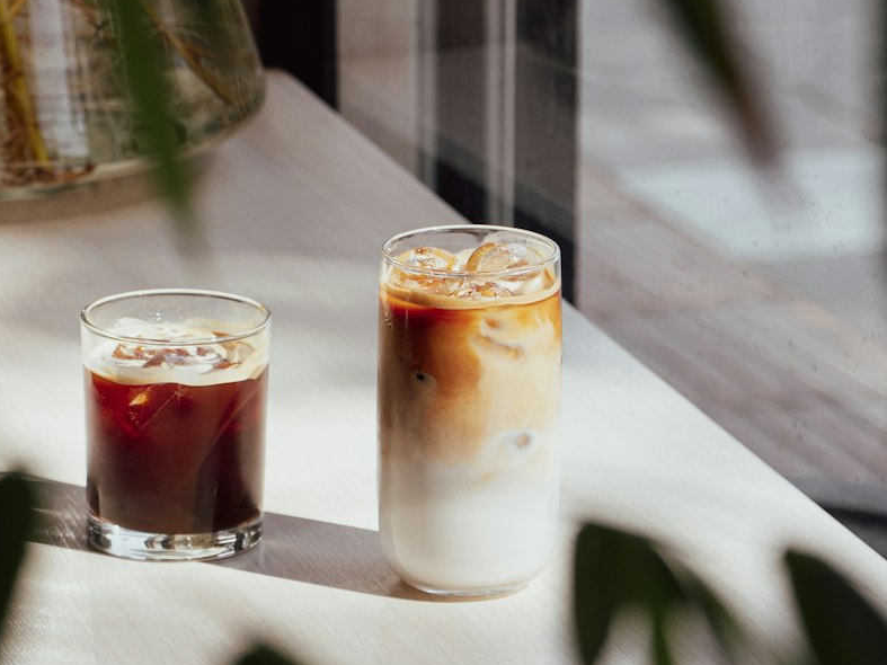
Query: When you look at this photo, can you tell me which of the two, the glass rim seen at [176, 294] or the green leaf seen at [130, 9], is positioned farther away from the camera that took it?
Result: The glass rim, it's more distant.
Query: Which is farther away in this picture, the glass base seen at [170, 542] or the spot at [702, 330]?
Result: The spot at [702, 330] is more distant.
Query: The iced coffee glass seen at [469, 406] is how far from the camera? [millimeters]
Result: Around 993 mm.
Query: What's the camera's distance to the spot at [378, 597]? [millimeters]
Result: It's 1016 mm away.
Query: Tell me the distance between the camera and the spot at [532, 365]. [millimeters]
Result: Around 998 mm.
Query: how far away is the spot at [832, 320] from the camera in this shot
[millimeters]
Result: Somewhere near 1270 mm.
